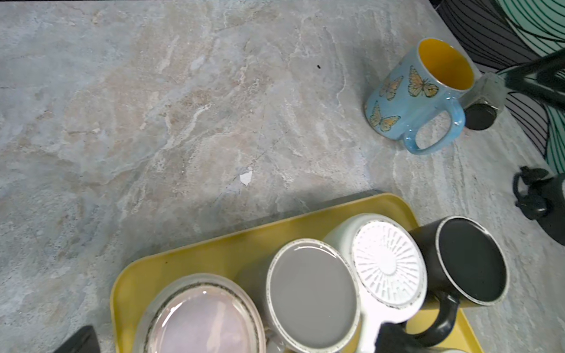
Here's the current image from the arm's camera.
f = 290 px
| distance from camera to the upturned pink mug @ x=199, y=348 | 18 centimeters |
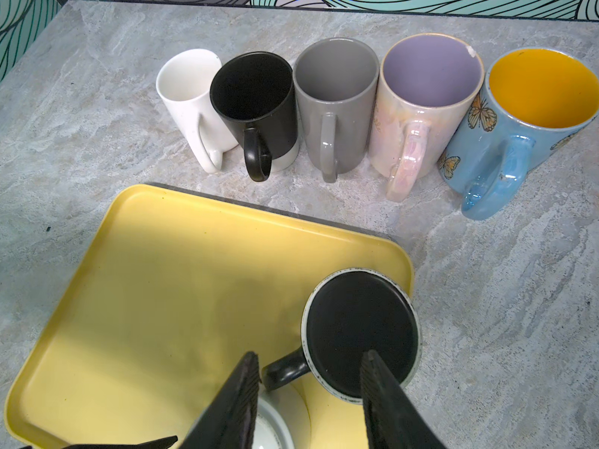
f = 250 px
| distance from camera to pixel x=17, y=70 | 49 centimeters |
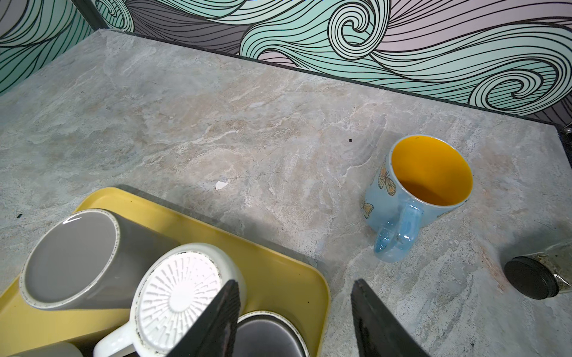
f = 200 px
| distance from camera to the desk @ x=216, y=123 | 40 centimeters |
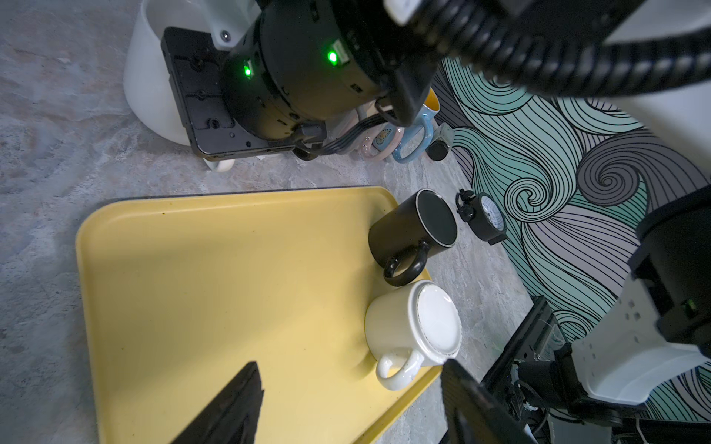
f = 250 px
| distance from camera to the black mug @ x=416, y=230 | 30 centimeters |
